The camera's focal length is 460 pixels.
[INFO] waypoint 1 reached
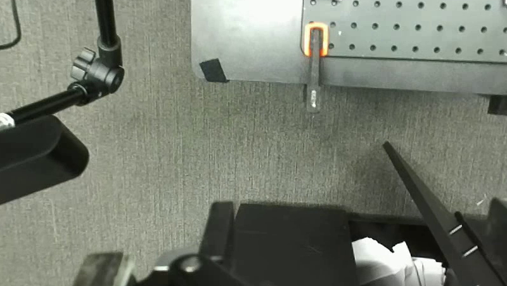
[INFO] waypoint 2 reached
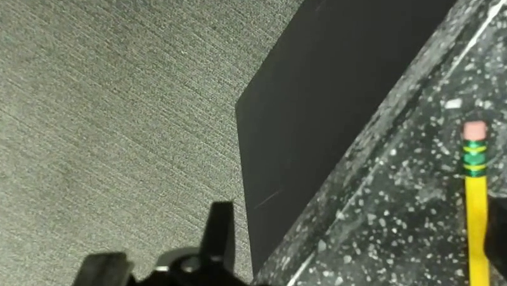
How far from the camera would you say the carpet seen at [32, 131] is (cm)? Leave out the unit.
101
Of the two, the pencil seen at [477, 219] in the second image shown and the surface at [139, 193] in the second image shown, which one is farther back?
surface at [139, 193] in the second image shown
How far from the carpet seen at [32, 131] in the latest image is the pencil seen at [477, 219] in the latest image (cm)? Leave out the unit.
101
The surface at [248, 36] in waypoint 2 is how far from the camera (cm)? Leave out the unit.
99
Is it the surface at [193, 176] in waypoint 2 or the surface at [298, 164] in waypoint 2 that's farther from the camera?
surface at [193, 176] in waypoint 2
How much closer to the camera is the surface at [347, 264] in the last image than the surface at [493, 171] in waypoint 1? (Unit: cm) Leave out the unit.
117
